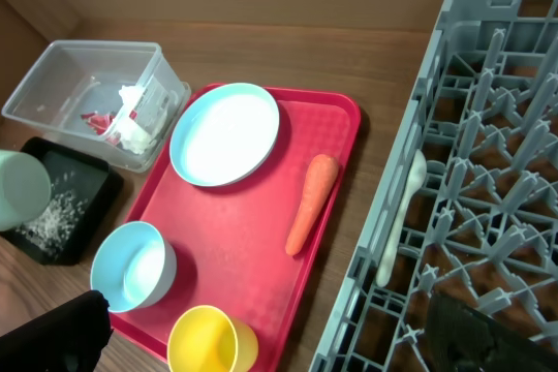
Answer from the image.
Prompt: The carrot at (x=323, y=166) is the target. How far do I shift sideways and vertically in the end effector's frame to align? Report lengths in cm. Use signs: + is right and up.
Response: 6.8, -7.7

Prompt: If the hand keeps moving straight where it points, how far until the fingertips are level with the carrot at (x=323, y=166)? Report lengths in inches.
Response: 12.1

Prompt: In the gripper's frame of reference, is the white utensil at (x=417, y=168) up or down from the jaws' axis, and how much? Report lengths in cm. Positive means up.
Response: -6.2

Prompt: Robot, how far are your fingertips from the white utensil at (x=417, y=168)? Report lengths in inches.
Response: 12.5

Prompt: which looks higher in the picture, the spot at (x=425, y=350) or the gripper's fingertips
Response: the gripper's fingertips

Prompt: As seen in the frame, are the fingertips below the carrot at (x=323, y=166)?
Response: yes

